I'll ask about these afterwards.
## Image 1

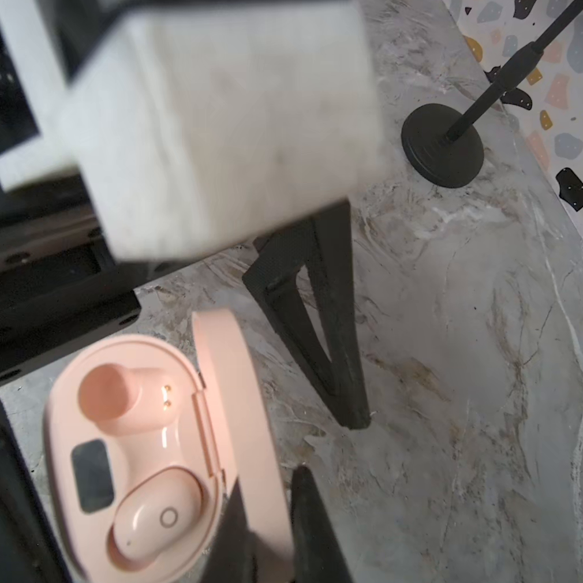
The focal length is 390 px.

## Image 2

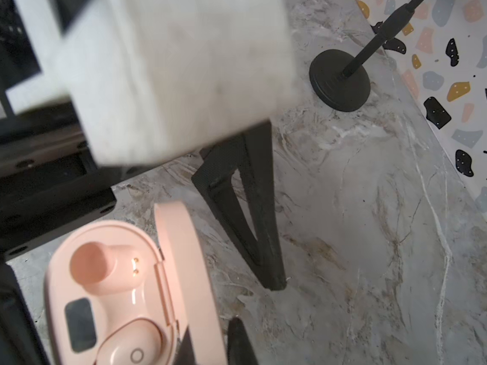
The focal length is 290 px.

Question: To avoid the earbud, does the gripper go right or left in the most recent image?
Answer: right

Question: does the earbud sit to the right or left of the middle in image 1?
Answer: left

